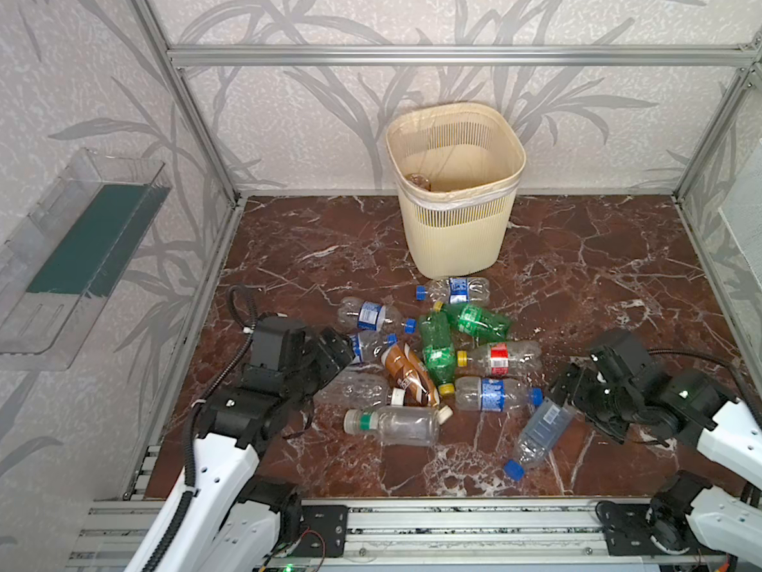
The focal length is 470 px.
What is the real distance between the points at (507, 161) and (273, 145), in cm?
58.5
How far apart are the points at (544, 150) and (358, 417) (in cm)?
76.3
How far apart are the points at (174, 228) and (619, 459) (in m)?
1.007
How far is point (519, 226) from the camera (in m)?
1.177
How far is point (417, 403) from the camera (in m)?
0.865
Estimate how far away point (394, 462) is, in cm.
82.4
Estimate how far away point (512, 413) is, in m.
0.875
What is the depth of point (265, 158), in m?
1.197
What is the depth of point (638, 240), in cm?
115.4
